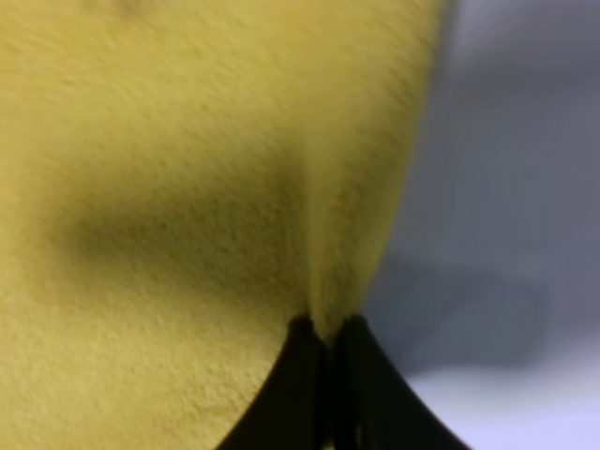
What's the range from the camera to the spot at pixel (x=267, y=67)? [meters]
It's about 0.097 m away.
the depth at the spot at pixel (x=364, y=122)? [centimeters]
I'd estimate 9.7 cm.
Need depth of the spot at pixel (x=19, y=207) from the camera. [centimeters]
Roughly 10.8 cm from the viewpoint.
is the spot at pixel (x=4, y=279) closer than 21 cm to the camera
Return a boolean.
True
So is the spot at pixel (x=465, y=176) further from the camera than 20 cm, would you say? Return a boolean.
False
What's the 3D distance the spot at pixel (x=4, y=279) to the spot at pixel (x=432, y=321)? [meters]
Estimated: 0.085 m.
